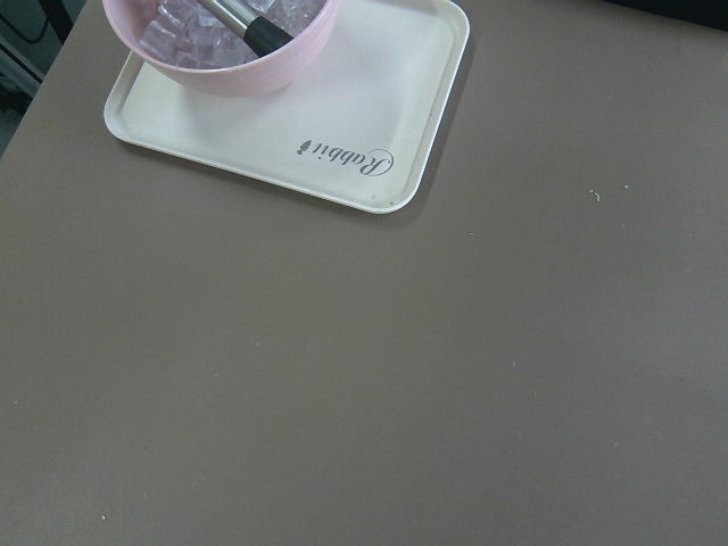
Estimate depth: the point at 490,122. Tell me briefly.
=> Depth: 475 millimeters.
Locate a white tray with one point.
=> 375,125
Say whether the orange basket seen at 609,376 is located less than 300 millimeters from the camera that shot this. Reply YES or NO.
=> There isn't an orange basket in this view.
